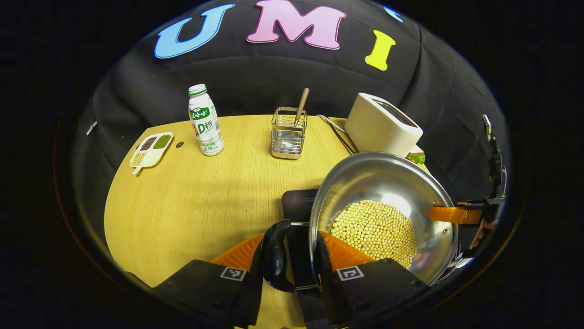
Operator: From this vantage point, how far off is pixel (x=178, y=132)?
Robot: Roughly 0.392 meters from the viewpoint.
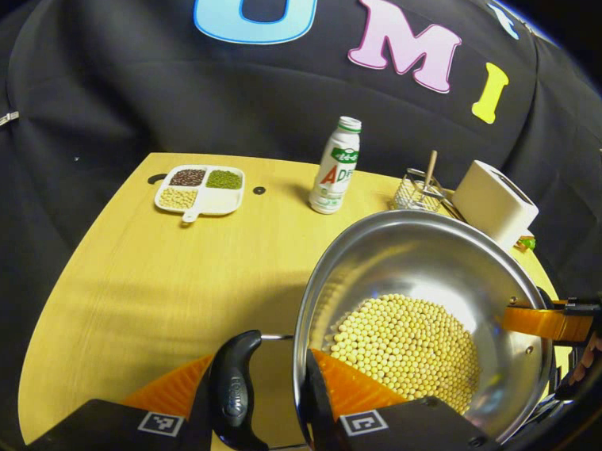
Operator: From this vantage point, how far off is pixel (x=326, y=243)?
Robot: Roughly 0.415 meters from the viewpoint.
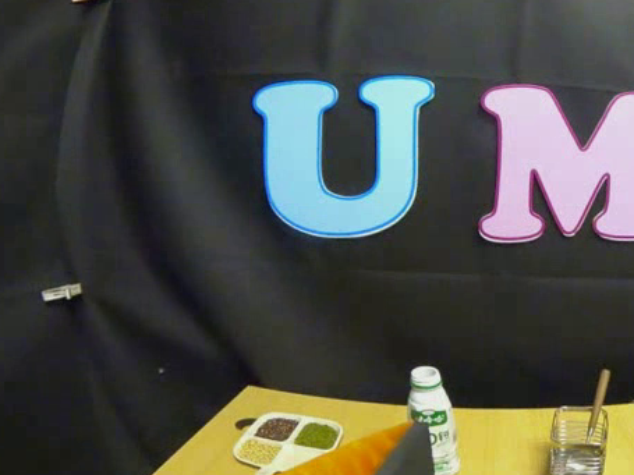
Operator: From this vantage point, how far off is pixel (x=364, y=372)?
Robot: Roughly 0.831 meters from the viewpoint.
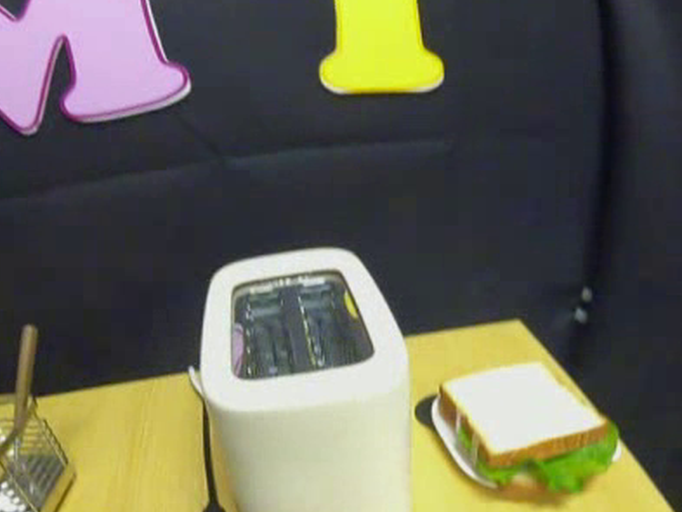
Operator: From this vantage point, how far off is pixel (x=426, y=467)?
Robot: Roughly 0.430 meters from the viewpoint.
